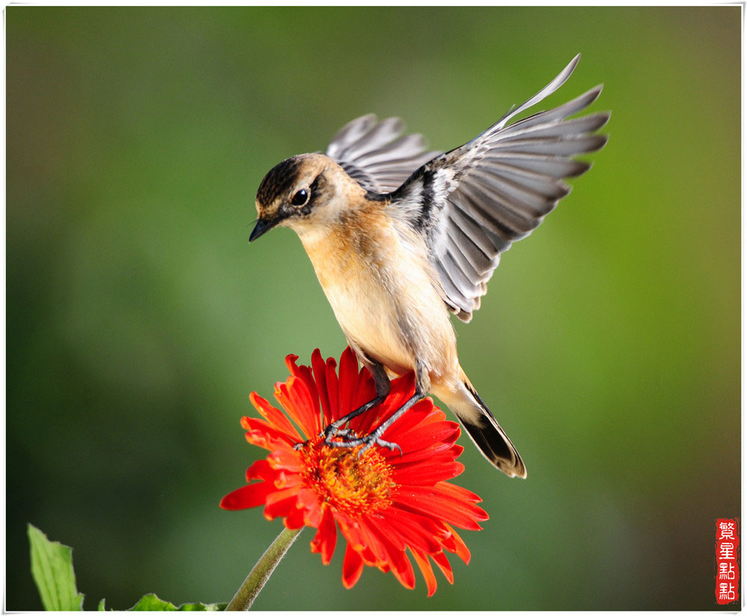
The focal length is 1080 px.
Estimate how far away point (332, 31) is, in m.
0.376
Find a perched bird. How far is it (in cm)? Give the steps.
Position in the image: (426, 241)
Edge pixels: (327, 441), (578, 56)
Size in pixels = √((578 − 327)² + (441 − 56)²) = 460 px
Real size ≈ 11.7 cm
Distance = focal length × real size ÷ size in pixels = 1080 × 11.7 ÷ 460 = 27.5 cm
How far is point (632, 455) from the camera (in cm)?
39.3
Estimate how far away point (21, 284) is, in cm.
36.4
